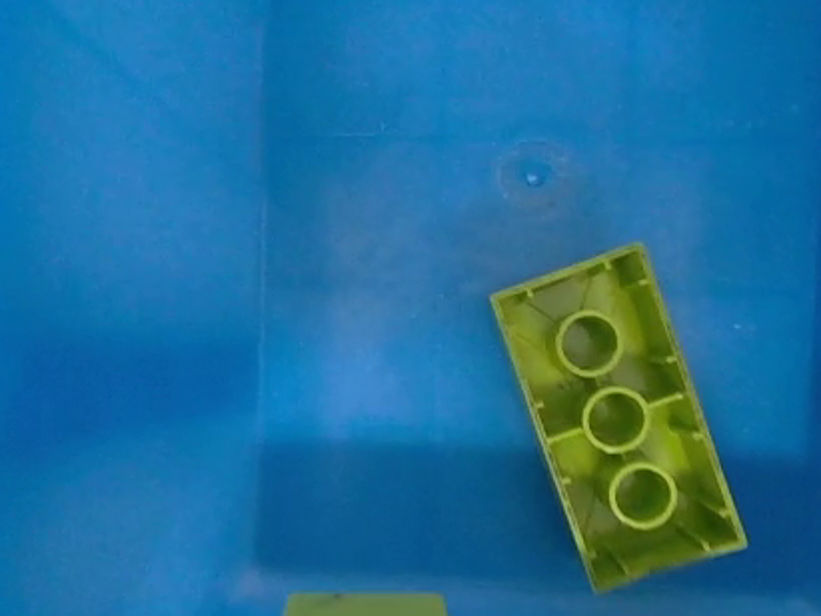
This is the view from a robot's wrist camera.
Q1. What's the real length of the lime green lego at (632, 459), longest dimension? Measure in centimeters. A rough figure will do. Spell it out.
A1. six centimetres

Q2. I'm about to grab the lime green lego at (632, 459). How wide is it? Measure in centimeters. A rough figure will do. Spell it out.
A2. three centimetres

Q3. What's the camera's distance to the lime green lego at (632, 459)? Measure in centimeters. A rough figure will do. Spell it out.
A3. sixteen centimetres

